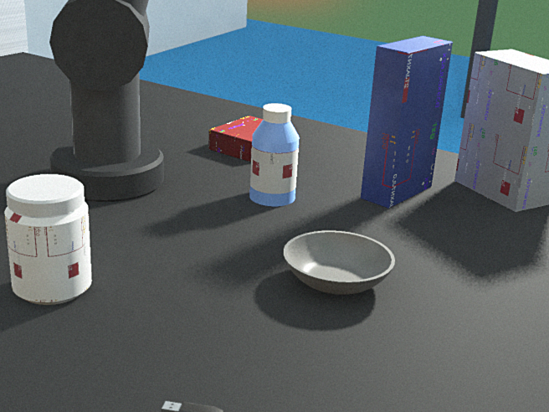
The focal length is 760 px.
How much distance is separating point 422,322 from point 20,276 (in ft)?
1.096

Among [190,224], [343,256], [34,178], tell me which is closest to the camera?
[34,178]

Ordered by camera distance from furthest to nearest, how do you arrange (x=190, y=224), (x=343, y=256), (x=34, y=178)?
(x=190, y=224)
(x=343, y=256)
(x=34, y=178)

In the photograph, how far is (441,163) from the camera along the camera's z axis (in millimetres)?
1009

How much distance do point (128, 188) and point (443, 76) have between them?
1.228 ft

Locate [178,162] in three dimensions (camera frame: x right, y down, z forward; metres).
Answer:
(-0.120, -0.055, 0.962)

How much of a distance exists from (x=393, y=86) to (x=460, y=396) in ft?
1.223

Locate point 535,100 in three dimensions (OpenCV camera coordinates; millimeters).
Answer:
(281, -114, 820)

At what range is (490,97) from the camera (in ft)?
2.876

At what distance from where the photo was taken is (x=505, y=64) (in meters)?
0.850

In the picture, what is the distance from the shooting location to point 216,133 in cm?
99.3

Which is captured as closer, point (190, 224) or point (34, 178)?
point (34, 178)

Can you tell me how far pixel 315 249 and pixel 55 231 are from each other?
24.3cm

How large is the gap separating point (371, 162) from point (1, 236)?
1.310 feet

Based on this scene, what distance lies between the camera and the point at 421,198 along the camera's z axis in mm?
893

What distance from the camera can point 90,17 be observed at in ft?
2.505

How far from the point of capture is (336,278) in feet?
2.283

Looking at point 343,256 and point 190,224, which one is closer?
point 343,256

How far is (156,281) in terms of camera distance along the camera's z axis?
68.1 centimetres

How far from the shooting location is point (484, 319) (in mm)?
651

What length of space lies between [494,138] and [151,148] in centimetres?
39.9

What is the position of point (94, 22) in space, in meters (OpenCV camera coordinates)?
(-0.179, -0.183, 0.766)
